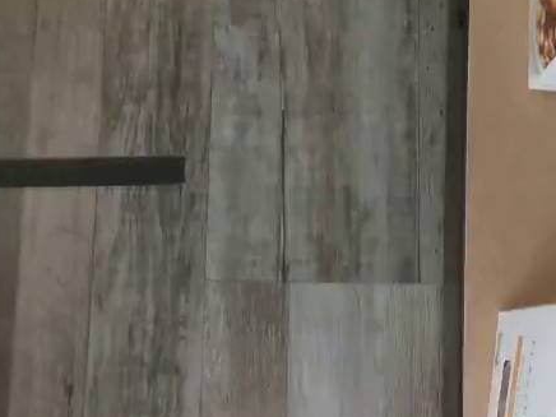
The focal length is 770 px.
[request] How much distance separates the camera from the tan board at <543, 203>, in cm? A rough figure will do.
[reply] It's 40 cm away.
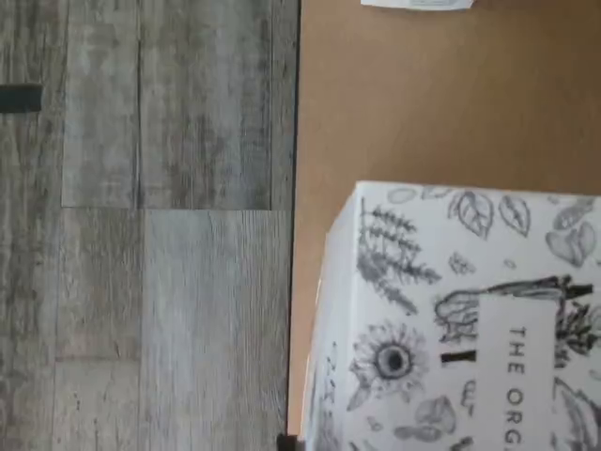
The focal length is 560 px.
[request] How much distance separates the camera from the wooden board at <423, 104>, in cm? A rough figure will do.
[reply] It's 30 cm away.
